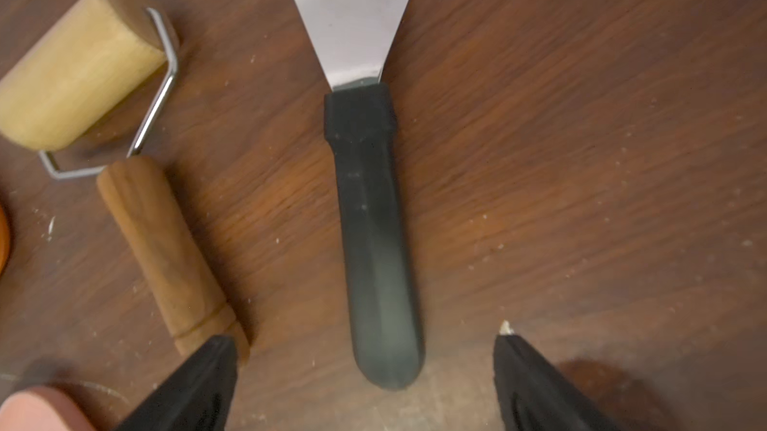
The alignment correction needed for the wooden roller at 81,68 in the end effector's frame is 5 inches left and 2 inches up.
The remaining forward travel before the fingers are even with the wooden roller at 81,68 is 4 inches.
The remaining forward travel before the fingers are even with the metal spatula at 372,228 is 2 inches.
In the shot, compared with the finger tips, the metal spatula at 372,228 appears higher.
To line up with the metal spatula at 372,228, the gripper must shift right.
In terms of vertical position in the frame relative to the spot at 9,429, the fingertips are further up.
